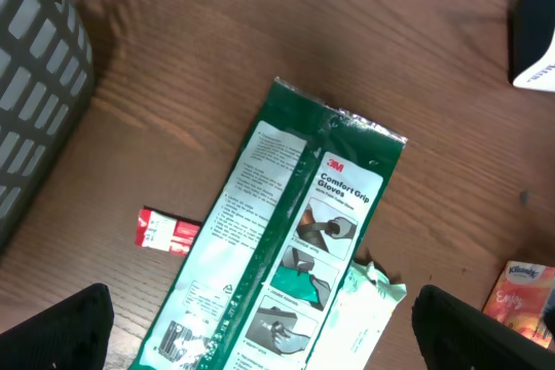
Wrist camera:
**Question:** Does the small red packet near (168, 230) lie on the left-hand or right-hand side of the gripper?
**Answer:** left

**Question:** How far must you still advance to be level with the small red packet near (168, 230) (metres)? Roughly is fine.
**Answer:** 0.19 m

**Question:** Horizontally speaking, is the green glove pack near (279, 247) right of the tool tip?
**Answer:** yes

**Question:** Compute the distance along the gripper's forward axis from the finger tips to the green glove pack near (279, 247). Measure in metres. Roughly is fine.
**Answer:** 0.17 m

